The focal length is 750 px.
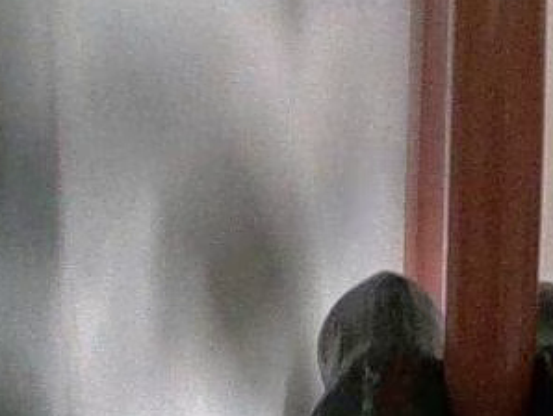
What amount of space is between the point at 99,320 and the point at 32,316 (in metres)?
0.05

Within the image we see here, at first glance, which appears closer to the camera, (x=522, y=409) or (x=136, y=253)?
(x=522, y=409)

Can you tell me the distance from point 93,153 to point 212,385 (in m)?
0.21

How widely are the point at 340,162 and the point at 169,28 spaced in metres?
0.17

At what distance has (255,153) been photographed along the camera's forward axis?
2.062 ft

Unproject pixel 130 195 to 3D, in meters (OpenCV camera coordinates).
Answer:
(-0.115, -0.008, 0.642)

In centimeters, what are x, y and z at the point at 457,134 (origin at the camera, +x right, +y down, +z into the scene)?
(1.8, -0.7, 7.2)

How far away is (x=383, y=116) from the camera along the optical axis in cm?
62.2

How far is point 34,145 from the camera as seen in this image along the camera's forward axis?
0.66m

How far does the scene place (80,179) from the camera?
2.139 ft

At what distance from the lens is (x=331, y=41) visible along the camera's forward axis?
62.2cm

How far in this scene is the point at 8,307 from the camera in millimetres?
646

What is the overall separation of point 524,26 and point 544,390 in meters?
0.04

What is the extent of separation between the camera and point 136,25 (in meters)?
0.65

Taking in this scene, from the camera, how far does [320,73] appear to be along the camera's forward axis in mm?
623

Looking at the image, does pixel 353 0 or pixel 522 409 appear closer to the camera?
pixel 522 409

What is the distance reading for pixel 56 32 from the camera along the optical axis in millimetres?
665

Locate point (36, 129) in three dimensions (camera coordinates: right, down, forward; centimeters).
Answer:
(-19.2, -6.2, 66.2)

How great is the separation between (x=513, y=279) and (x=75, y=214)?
60.9cm

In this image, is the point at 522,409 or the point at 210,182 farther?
the point at 210,182

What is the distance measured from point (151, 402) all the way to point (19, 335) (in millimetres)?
118
